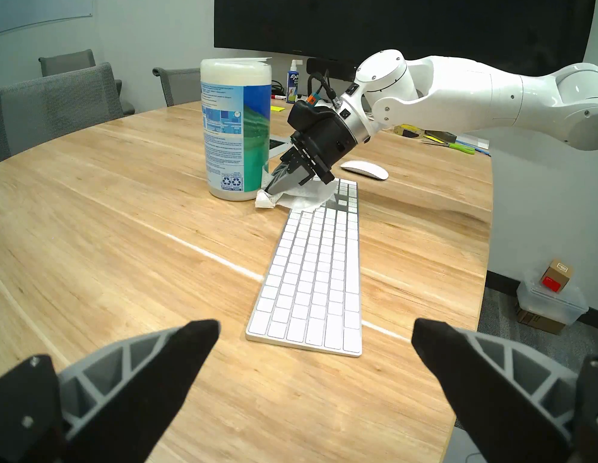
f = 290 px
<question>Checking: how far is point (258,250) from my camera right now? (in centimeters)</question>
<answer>39.7 centimeters</answer>
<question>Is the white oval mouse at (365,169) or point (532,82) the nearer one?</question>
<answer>Point (532,82)</answer>
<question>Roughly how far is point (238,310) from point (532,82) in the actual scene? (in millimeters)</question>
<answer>469 millimeters</answer>
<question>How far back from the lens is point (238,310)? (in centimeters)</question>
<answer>30.7 centimeters</answer>
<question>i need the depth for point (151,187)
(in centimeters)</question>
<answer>52.7 centimeters</answer>
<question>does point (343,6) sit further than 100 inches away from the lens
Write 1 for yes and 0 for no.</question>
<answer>0</answer>
